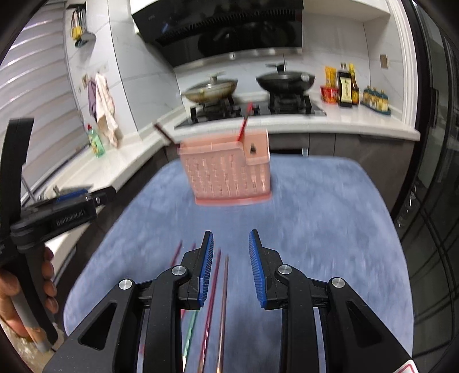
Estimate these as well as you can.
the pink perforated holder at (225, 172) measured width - 0.175 m
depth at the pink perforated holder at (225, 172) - 0.360 m
